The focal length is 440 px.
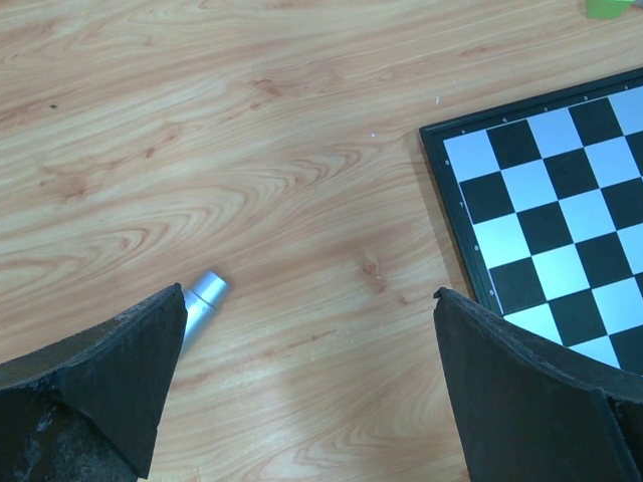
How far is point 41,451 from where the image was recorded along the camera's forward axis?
6.8cm

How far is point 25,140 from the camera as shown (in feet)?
1.180

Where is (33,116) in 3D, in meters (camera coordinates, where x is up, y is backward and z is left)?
(0.106, -0.363, 0.245)

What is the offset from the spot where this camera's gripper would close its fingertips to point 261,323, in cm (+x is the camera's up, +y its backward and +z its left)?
(-4.7, -19.3, 4.3)

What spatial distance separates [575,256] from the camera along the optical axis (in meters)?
0.335

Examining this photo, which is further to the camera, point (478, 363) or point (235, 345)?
point (235, 345)

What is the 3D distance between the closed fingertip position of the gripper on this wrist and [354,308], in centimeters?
20.2

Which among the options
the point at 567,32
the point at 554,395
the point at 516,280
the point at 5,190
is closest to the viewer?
the point at 554,395

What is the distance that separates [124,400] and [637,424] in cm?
9.7

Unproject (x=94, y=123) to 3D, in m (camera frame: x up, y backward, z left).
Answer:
(0.100, -0.363, 0.192)

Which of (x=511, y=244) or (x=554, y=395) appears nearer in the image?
(x=554, y=395)

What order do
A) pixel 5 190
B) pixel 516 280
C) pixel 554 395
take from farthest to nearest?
1. pixel 5 190
2. pixel 516 280
3. pixel 554 395

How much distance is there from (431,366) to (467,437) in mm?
232

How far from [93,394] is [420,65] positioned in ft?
1.214

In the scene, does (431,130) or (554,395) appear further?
(431,130)

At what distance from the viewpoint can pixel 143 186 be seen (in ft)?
1.170

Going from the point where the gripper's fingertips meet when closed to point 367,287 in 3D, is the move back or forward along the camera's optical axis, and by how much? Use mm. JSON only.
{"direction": "forward", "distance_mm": 200}

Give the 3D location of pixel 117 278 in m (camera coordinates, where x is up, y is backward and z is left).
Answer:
(-0.030, -0.345, 0.164)

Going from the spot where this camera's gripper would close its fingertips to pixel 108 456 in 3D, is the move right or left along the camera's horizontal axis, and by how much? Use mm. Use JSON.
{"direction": "left", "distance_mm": 42}

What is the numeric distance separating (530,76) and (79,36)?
0.395m

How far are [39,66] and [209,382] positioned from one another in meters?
0.306

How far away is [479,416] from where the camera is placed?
0.109m

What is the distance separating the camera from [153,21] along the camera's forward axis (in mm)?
378

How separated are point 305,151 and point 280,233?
73 mm

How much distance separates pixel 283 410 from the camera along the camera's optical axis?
1.094 feet

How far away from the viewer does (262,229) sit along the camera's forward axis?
35.4 cm

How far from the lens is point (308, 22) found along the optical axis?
1.253ft
